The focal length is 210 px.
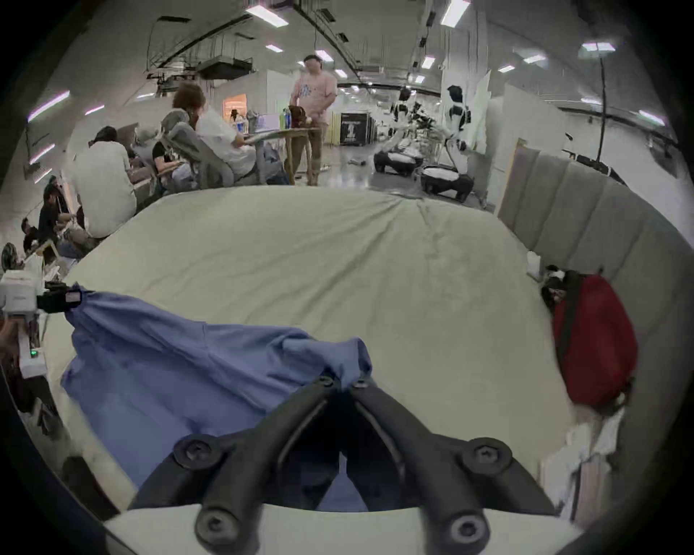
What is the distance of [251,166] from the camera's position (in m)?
1.15

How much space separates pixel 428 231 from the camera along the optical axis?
0.56m

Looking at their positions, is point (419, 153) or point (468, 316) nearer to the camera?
point (468, 316)

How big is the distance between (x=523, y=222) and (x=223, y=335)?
2.954 feet

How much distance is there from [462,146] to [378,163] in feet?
4.88

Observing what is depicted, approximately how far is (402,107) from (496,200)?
6.664 ft

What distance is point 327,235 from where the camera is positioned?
1.674 ft

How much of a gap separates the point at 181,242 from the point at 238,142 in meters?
0.87

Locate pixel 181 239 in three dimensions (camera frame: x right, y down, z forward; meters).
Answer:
(-0.517, -0.121, 0.502)

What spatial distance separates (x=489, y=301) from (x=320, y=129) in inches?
92.78

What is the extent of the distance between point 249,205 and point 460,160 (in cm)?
272.3

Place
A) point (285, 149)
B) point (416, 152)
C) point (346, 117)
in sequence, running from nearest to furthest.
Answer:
point (285, 149) < point (416, 152) < point (346, 117)

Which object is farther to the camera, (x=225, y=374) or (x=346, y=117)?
(x=346, y=117)

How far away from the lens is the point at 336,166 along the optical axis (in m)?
3.61

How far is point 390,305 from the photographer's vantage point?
1.118 feet

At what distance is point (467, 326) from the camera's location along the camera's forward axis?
1.005 ft

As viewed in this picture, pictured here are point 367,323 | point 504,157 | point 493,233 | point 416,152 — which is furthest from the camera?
point 416,152

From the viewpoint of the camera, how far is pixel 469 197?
2.54 metres

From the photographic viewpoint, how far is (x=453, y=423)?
19.1 cm

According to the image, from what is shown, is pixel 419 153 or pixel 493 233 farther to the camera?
pixel 419 153

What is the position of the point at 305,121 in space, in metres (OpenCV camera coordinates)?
(-0.414, -1.569, 1.656)

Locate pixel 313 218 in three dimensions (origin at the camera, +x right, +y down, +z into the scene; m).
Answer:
(-0.099, -0.176, 0.590)

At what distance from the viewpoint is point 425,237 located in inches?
20.78
